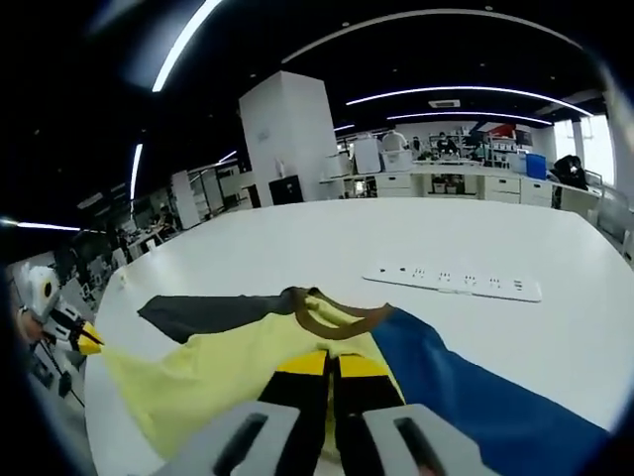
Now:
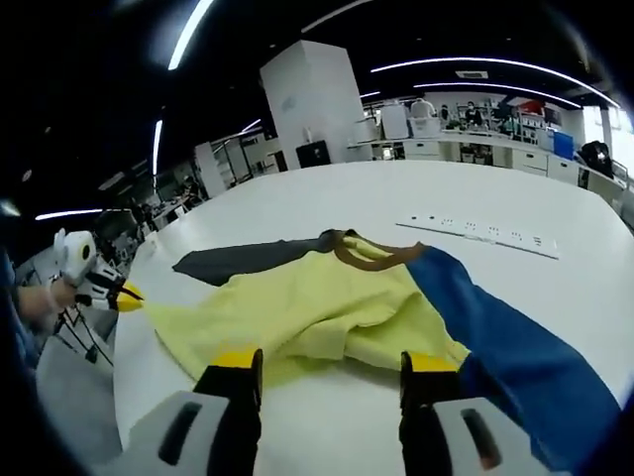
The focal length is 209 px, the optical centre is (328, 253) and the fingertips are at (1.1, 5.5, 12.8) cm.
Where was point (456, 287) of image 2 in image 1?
[426, 357]
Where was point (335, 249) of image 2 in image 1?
[296, 311]
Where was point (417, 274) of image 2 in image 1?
[383, 343]
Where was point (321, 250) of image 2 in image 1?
[281, 312]
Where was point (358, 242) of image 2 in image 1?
[320, 303]
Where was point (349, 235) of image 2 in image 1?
[311, 294]
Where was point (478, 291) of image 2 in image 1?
[453, 358]
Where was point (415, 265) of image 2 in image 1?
[381, 332]
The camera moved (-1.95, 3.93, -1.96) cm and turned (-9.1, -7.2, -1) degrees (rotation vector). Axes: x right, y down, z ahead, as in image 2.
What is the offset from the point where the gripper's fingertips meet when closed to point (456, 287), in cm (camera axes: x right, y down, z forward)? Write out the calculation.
Match in image 1: (426, 357)
Lens distortion: too large to triangulate
Depth by eye ≈ 18.5 cm
Right of the camera ≈ 13.2 cm
Down from the camera ≈ 3.4 cm
Offset = (right, down, depth) - fingertips = (13.2, 3.4, 18.5) - (1.1, 5.5, 12.8) = (12.1, -2.1, 5.7) cm
Between the fingers? no
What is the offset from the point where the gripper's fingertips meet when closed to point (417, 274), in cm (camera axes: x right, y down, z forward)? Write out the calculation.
Match in image 1: (383, 343)
Lens distortion: too large to triangulate
Depth by eye ≈ 22.1 cm
Right of the camera ≈ 10.1 cm
Down from the camera ≈ 2.3 cm
Offset = (right, down, depth) - fingertips = (10.1, 2.3, 22.1) - (1.1, 5.5, 12.8) = (9.0, -3.2, 9.3) cm
Between the fingers? no
